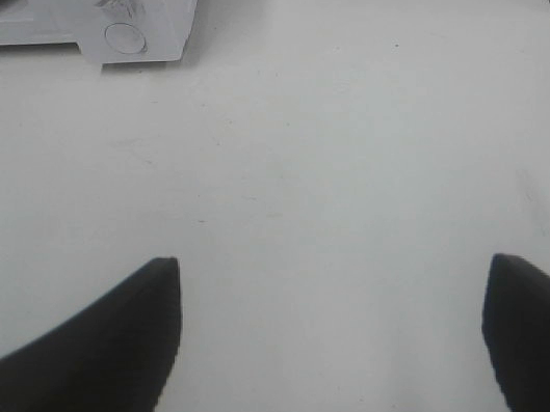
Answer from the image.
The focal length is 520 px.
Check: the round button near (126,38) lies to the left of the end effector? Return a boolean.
True
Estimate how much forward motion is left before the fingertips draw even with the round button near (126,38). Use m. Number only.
0.399
